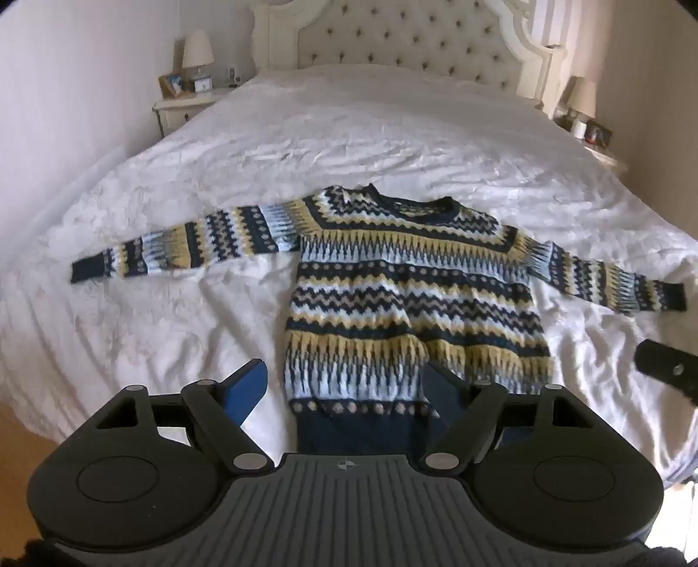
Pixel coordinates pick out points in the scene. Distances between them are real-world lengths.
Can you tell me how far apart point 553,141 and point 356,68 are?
39.53 inches

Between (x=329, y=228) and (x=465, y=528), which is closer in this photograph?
(x=465, y=528)

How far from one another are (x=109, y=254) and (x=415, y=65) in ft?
5.361

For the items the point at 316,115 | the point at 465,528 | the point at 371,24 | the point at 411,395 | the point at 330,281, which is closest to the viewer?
the point at 465,528

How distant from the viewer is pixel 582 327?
41.7 cm

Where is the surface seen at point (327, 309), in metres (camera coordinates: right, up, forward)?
(-0.023, -0.020, 0.407)

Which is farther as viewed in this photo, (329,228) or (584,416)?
(329,228)

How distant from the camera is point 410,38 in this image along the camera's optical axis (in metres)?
1.256

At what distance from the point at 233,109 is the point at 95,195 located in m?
0.658

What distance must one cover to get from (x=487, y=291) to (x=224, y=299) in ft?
1.195

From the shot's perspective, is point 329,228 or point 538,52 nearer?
point 329,228

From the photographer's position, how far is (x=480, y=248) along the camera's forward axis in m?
0.512

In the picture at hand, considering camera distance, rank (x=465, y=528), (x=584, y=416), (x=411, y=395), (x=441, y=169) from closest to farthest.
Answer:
1. (x=465, y=528)
2. (x=584, y=416)
3. (x=411, y=395)
4. (x=441, y=169)

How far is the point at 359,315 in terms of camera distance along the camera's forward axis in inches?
16.01

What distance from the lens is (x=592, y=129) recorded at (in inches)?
48.30

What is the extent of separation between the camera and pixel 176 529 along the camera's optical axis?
0.128ft

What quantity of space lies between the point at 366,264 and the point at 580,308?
1.216ft

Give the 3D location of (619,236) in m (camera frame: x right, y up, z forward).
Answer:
(0.600, 0.126, 0.518)

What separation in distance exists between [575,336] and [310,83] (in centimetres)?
142.2

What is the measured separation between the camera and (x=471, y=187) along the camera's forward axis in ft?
2.245

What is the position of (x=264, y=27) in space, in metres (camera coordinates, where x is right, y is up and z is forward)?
(-0.449, 1.457, 1.297)

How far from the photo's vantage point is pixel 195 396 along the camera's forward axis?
0.086m

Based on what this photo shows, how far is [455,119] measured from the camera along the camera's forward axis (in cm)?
104.3
